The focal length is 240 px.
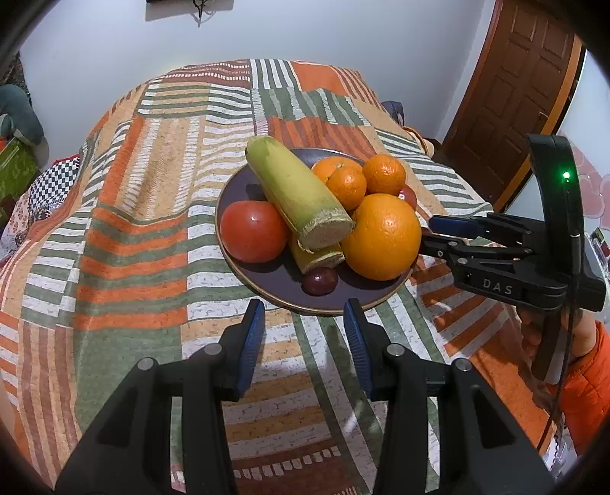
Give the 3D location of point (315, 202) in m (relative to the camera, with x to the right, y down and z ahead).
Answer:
(0.006, -0.026, 0.138)

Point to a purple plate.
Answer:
(343, 299)

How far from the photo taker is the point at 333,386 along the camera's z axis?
132mm

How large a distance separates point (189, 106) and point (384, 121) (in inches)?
15.01

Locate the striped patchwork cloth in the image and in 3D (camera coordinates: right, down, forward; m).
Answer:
[145,236], at (-0.154, -0.009, 0.188)

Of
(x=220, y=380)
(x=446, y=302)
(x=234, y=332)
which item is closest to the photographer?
(x=220, y=380)

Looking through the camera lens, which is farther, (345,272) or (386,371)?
(345,272)

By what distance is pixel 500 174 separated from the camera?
1.331 meters

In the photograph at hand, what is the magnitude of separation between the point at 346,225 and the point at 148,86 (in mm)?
428

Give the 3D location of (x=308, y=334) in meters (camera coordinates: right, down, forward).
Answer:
(0.002, 0.062, 0.156)

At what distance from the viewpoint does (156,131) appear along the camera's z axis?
25.4 cm

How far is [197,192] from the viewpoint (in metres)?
0.215

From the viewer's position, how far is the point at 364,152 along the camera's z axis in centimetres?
32.7

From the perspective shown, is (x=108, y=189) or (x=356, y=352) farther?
(x=108, y=189)

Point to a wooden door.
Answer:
(507, 95)

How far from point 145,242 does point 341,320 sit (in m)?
0.187

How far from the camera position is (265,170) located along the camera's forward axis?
0.165m

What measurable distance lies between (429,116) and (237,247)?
2162mm

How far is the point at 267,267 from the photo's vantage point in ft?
0.594

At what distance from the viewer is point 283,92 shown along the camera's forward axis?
379mm
